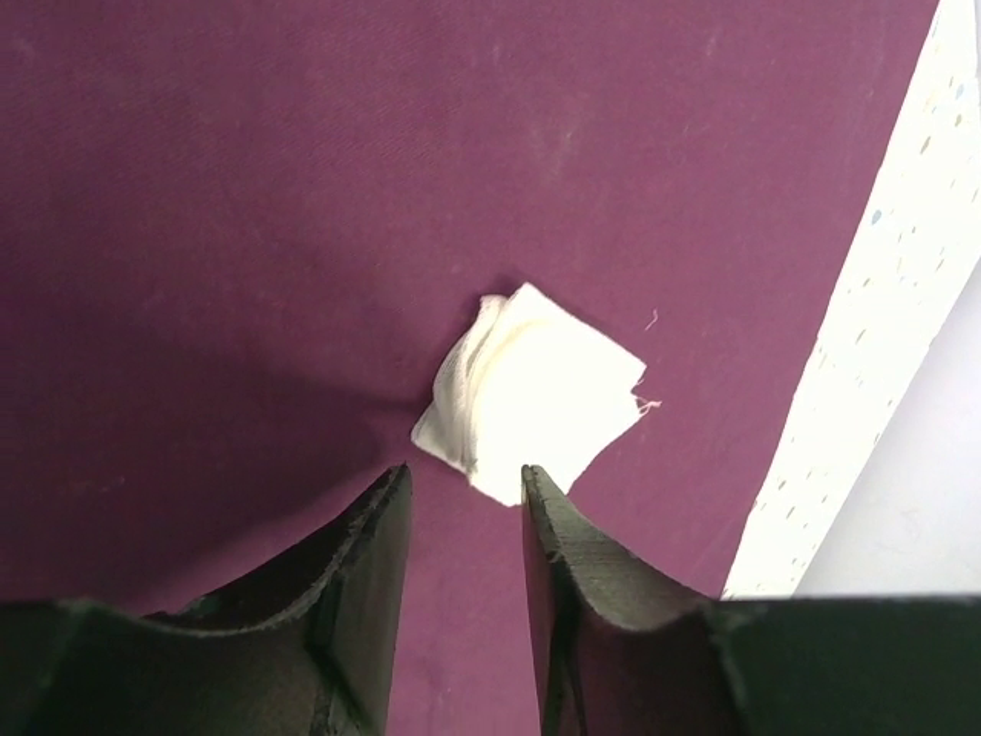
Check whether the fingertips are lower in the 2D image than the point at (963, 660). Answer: No.
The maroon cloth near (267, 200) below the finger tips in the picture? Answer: No.
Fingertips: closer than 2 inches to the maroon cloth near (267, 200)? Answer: No.
